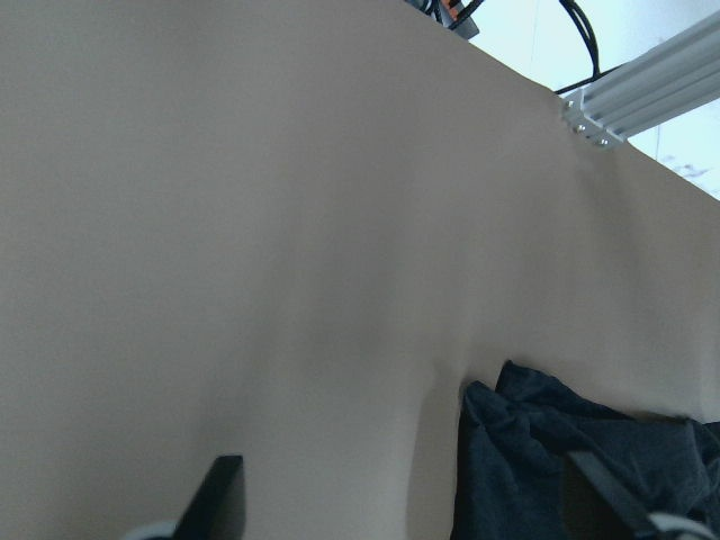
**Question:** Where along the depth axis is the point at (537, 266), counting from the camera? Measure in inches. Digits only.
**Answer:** 18.5

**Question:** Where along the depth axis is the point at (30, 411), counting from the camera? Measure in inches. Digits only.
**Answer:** 10.2

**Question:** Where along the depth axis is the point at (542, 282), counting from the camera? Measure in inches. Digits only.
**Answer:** 18.4

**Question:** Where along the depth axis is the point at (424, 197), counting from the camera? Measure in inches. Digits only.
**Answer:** 16.8

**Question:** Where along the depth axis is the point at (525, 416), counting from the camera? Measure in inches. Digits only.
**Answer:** 16.0

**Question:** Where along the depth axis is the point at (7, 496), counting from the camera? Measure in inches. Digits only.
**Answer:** 9.6

